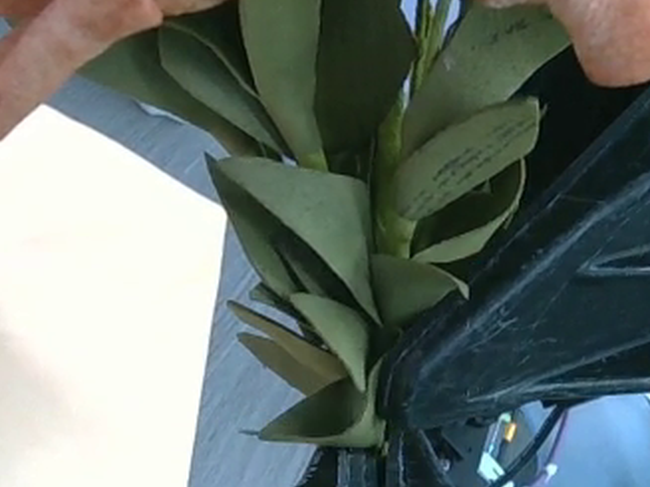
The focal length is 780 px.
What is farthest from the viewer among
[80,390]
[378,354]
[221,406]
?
[221,406]

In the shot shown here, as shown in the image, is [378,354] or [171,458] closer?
[378,354]

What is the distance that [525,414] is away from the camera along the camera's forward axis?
0.63m

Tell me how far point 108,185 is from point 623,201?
36.4 centimetres

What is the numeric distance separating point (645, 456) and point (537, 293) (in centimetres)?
72.7

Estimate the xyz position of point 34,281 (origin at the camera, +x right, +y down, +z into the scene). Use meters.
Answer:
(-0.137, 0.019, 0.383)

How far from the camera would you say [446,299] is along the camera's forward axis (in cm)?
11.9

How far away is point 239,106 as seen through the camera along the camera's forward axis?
0.13 m

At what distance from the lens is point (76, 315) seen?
38.8 cm

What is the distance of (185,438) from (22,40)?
310mm

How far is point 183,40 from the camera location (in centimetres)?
12.2

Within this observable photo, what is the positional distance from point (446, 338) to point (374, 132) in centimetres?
3.6

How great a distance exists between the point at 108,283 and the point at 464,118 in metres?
0.31

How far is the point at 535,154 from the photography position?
0.476 ft

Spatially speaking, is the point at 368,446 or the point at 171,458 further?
the point at 171,458

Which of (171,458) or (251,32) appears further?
(171,458)

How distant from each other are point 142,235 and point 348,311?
0.33 m

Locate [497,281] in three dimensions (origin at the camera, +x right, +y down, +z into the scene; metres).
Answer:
(0.026, 0.006, 0.116)

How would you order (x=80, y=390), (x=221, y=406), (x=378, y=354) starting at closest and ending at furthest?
(x=378, y=354), (x=80, y=390), (x=221, y=406)

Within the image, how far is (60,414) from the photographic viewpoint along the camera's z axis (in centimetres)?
35.7

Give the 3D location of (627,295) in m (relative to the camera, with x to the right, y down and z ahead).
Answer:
(0.053, 0.009, 0.132)

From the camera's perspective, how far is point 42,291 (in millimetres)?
382

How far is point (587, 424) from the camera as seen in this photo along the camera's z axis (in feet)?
2.28
